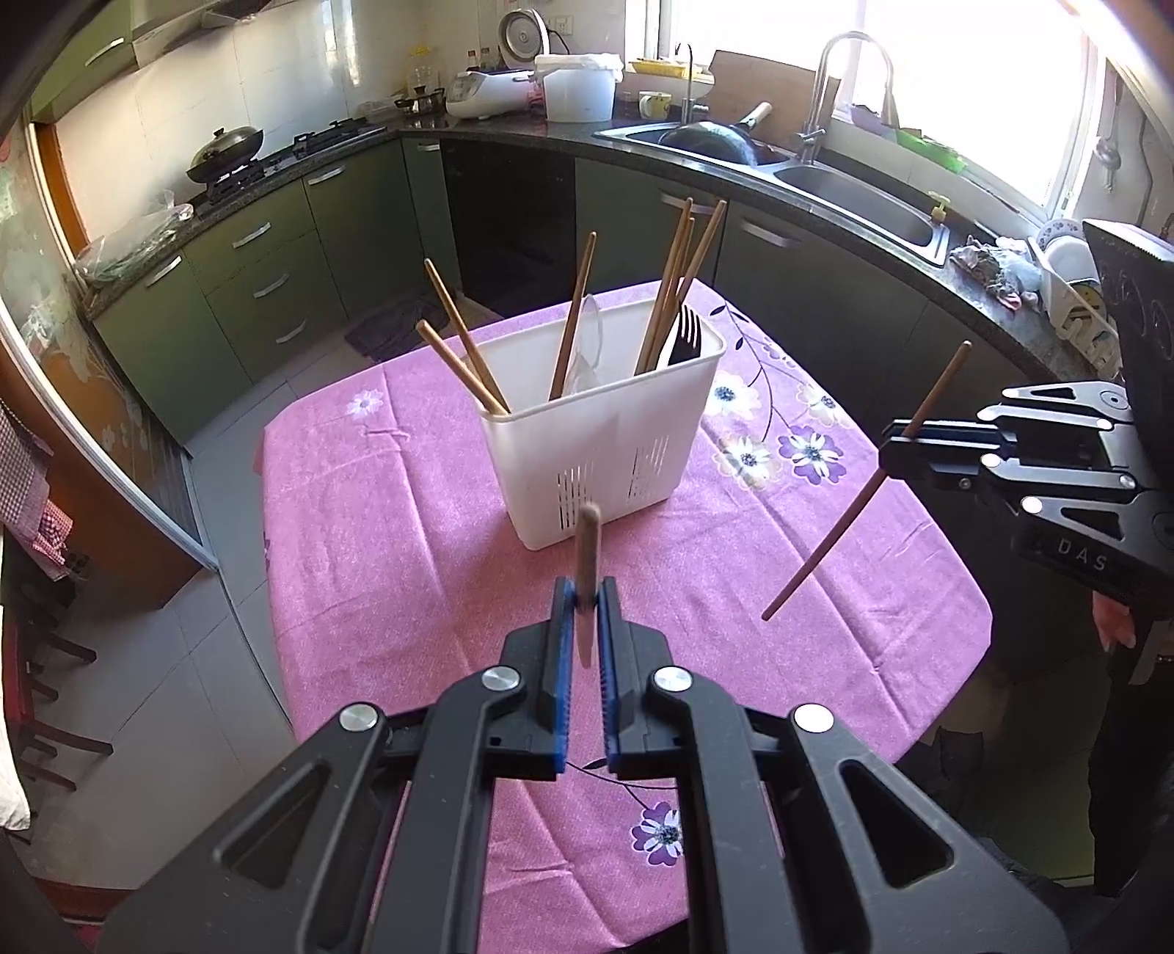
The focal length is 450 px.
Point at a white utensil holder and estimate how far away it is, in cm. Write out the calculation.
Location: (613, 445)
Endpoints: (488, 452), (711, 383)
Size in pixels = √((711 - 488)² + (452 - 383)²) = 233 px
Real size ≈ 13.4 cm
Depth = focal length · real size / size in pixels = 450 · 13.4 / 233 = 25.9 cm
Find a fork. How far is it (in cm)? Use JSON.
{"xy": [687, 346], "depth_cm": 27.0}
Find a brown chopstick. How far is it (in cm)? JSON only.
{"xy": [870, 488], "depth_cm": 16.4}
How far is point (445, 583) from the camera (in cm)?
32.8
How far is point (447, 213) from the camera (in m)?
1.34
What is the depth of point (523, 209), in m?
1.09
